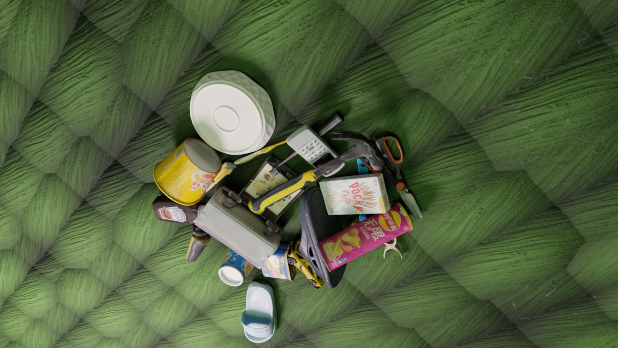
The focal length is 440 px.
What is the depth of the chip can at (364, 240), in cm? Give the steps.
Edges: (323, 258), (409, 215)
Actual size across the line of sight ≈ 21.6 cm
Apparent size = √((409 − 323)² + (258 − 215)²) = 96 px
Depth = focal length × actual size / apparent size = 440 × 21.6 / 96 = 99.0 cm
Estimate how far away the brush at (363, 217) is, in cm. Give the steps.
Edges: (361, 158), (354, 224)
Actual size across the line of sight ≈ 15.6 cm
Apparent size = √((361 − 354)² + (224 − 158)²) = 66 px
Depth = focal length × actual size / apparent size = 440 × 15.6 / 66 = 104.0 cm
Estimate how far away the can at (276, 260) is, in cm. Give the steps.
Edges: (281, 243), (281, 279)
Actual size across the line of sight ≈ 9.7 cm
Apparent size = 279 − 243 = 36 px
Depth = focal length × actual size / apparent size = 440 × 9.7 / 36 = 118.6 cm
